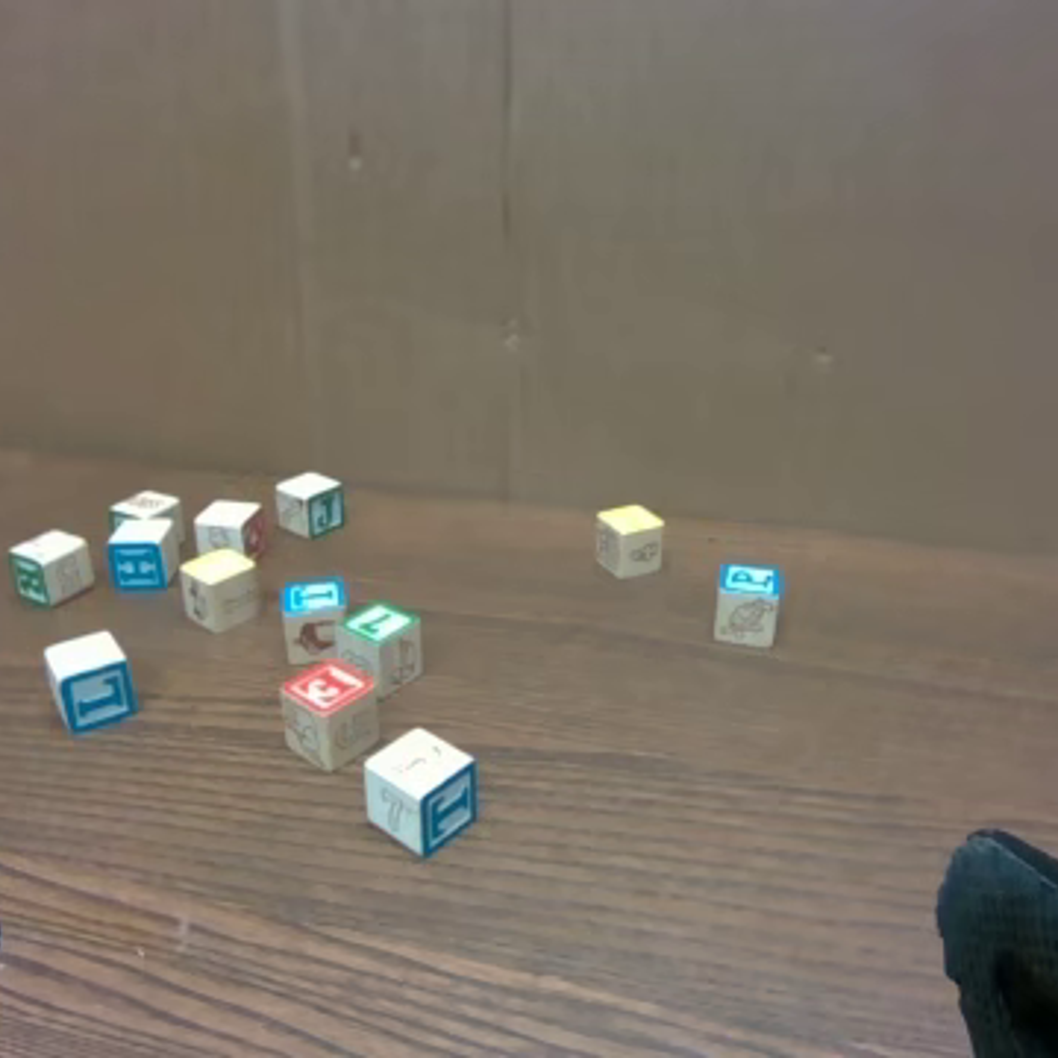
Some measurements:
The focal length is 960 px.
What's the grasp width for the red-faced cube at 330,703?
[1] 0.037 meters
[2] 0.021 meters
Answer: 1
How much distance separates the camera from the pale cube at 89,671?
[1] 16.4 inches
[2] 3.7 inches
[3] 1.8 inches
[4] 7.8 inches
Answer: 1
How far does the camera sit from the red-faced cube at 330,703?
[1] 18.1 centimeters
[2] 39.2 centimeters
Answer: 2
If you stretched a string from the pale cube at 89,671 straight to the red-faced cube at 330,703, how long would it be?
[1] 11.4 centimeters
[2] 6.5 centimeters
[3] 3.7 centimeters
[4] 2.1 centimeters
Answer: 1
